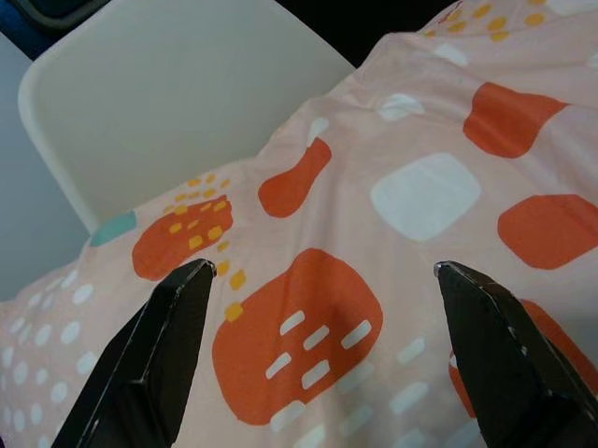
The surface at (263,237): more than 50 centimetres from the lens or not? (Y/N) N
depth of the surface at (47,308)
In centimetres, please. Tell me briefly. The camera is separated from the surface at (47,308) by 22.1 centimetres.
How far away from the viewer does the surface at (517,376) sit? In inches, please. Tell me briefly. The depth of the surface at (517,376) is 2.9 inches.
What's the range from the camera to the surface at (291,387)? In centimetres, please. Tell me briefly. From the lens, the surface at (291,387) is about 15.9 centimetres away.
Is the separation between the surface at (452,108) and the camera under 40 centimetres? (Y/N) Y
